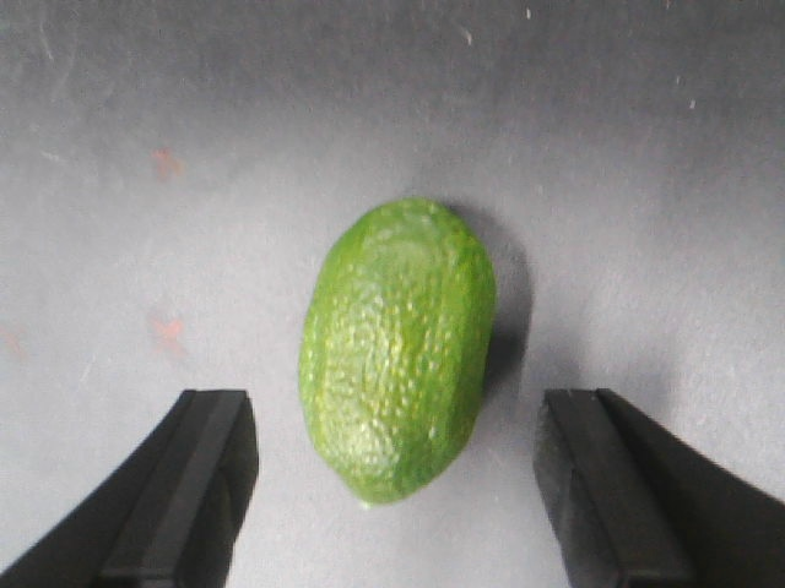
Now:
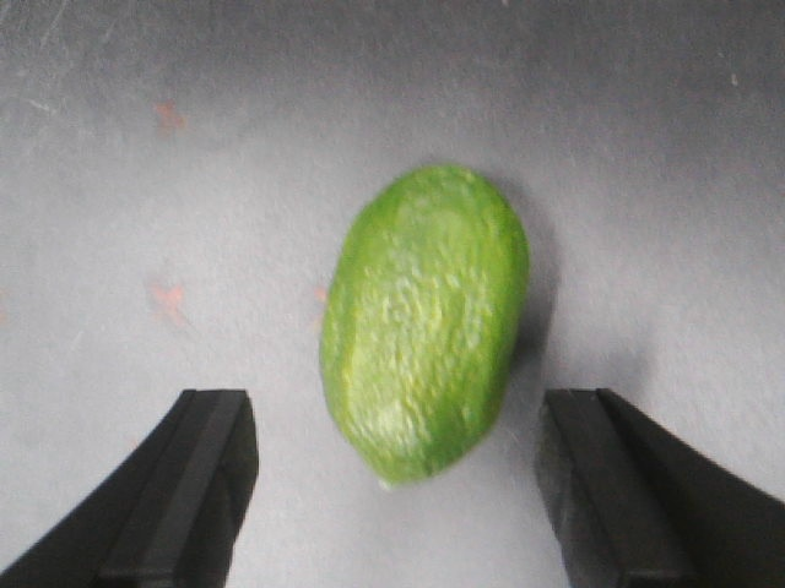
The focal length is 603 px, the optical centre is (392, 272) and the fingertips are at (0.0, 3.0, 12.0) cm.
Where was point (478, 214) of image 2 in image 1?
[438, 244]
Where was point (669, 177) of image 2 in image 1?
[637, 200]
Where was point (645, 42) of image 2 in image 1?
[606, 73]
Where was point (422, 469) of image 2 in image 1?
[393, 488]
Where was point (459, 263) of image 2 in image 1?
[419, 291]
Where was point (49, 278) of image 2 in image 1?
[60, 316]
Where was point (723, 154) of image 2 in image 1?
[686, 175]
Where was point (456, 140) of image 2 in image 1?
[430, 173]
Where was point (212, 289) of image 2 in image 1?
[208, 322]
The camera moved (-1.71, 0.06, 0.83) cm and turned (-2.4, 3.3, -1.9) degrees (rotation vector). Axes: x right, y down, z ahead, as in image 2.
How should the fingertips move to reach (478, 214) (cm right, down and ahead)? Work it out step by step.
Match in image 1: (438, 244)
Lens distortion: small
Corrected for the turn = (438, 244) rotated by (2.4, -3.3, 1.9) degrees = (405, 220)
Shift in x = 405 − 478 = -73 px
Pixels from centre = 405 − 392 = 13 px
Depth = (focal length × move right − pixels from centre × move ahead) / shift = (603 × (-1.71) − 13 × 0.83) / (-73) = (-1031.13 − 10.79) / (-73) = -1041.92 / (-73) = 14.3 cm
Right of the camera = (x − centre x) × depth / focal length = (478 − 392) × 14.3 / 603 = 2.0 cm
Down from the camera = (y − centre y) × depth / focal length = (214 − 272) × 14.3 / 603 = -1.4 cm
Offset = (right, down, depth) − fingertips = (2.0, -1.4, 14.3) − (0.0, 3.0, 12.0) = (2.0, -4.4, 2.3) cm
Between the fingers? no
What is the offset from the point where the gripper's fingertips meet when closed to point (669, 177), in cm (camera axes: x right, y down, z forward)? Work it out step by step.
Match in image 1: (637, 200)
Lens distortion: small
Corrected for the turn = (637, 200) rotated by (2.4, -3.3, 1.9) degrees = (601, 184)
Shift in x = 601 − 669 = -68 px
Pixels from centre = 601 − 392 = 209 px
Depth = (focal length × move right − pixels from centre × move ahead) / shift = (603 × (-1.71) − 209 × 0.83) / (-68) = (-1031.13 − 173.47) / (-68) = -1204.6 / (-68) = 17.7 cm
Right of the camera = (x − centre x) × depth / focal length = (669 − 392) × 17.7 / 603 = 8.1 cm
Down from the camera = (y − centre y) × depth / focal length = (177 − 272) × 17.7 / 603 = -2.8 cm
Offset = (right, down, depth) − fingertips = (8.1, -2.8, 17.7) − (0.0, 3.0, 12.0) = (8.1, -5.8, 5.7) cm
Between the fingers? no
